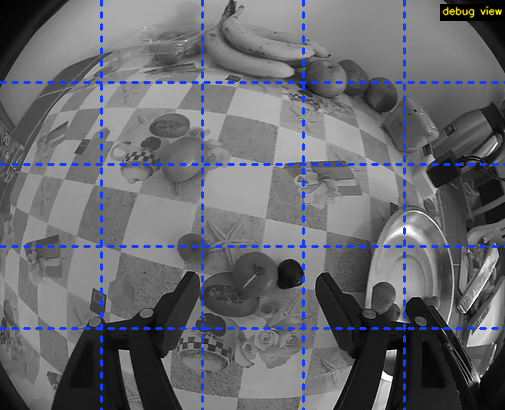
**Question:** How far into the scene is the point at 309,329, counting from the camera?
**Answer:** approx. 6.4 inches

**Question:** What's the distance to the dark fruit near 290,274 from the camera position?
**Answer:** approx. 6.0 inches

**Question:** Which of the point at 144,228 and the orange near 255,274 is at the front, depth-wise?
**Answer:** the orange near 255,274

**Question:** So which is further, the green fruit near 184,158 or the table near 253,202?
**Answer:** the table

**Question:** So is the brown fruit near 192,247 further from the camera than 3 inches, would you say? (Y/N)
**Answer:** Y

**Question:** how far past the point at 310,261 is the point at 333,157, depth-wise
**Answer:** approx. 1.6 inches

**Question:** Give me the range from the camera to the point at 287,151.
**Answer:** approx. 8.3 inches

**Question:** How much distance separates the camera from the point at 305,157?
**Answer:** approx. 8.4 inches

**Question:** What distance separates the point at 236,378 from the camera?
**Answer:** approx. 5.4 inches

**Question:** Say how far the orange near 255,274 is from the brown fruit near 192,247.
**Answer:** approx. 2.0 inches

